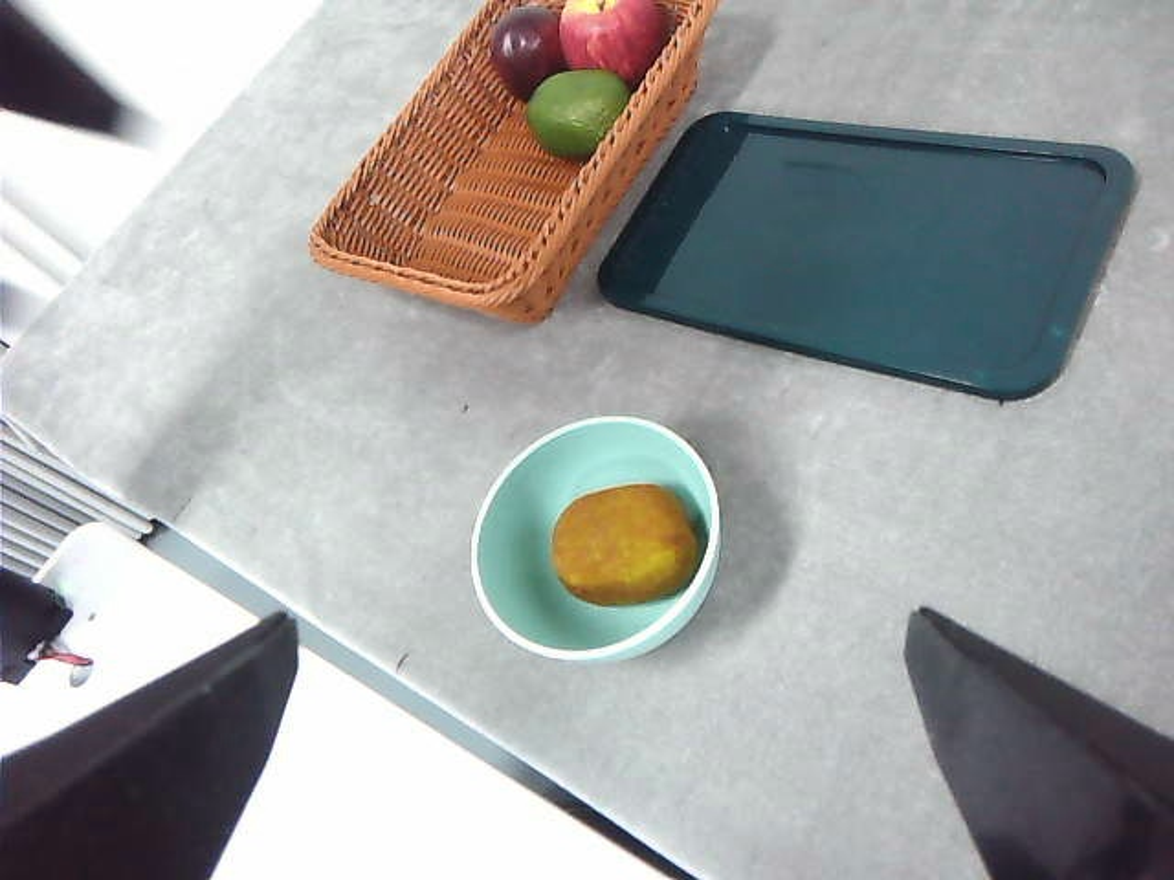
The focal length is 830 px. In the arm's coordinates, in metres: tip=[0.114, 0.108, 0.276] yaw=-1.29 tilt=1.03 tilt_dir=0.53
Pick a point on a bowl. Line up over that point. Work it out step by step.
Bowl: at (507, 567)
Where the gripper would land: (858, 870)
Error right in the picture ~ -0.138 m
Error up in the picture ~ 0.131 m
Picture right, in the arm's axes = (cos(yaw), sin(yaw)) = (cos(-1.29), sin(-1.29)) = (0.277, -0.961)
Picture up, in the arm's axes = (-sin(yaw), cos(yaw)) = (0.961, 0.277)
Move = error right * picture right + error up * picture up = -0.138 * (0.277, -0.961) + 0.131 * (0.961, 0.277) = (0.088, 0.169) m
Goal = tip + move = (0.114, 0.108) + (0.088, 0.169) = (0.202, 0.277) m
Distance to move = sqrt(0.088**2 + 0.169**2) = 0.191 m
Lined up to begin with (within 0.02 m)? 0.191 >= 0.02, so no
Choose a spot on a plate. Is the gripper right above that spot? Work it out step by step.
Plate: at (863, 246)
Where the gripper would land: (858, 870)
Error right in the picture ~ 0.058 m
Error up in the picture ~ 0.308 m
Picture right, in the arm's axes = (cos(yaw), sin(yaw)) = (cos(-1.29), sin(-1.29)) = (0.277, -0.961)
Picture up, in the arm's axes = (-sin(yaw), cos(yaw)) = (0.961, 0.277)
Move = error right * picture right + error up * picture up = 0.058 * (0.277, -0.961) + 0.308 * (0.961, 0.277) = (0.312, 0.030) m
Goal = tip + move = (0.114, 0.108) + (0.312, 0.030) = (0.426, 0.138) m
Distance to move = sqrt(0.312**2 + 0.030**2) = 0.313 m
Lined up (within 0.02 m)? 0.313 >= 0.02, so no
